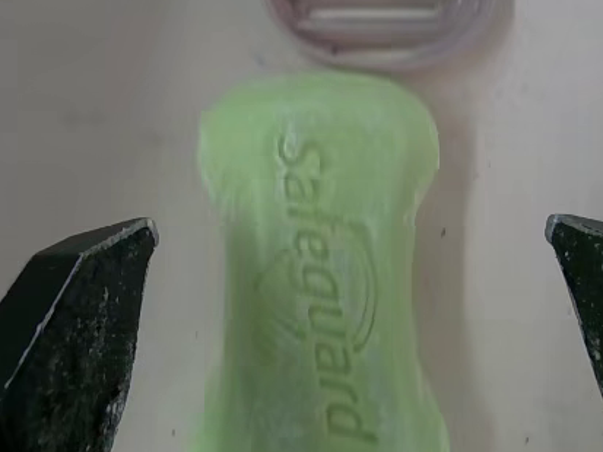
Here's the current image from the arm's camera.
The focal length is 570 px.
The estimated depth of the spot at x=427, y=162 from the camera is 112 millimetres.
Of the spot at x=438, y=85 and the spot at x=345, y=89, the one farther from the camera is the spot at x=438, y=85.
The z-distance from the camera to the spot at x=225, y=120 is 116 millimetres.
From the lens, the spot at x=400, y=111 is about 112 millimetres away.
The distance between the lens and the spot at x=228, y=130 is 115 millimetres.
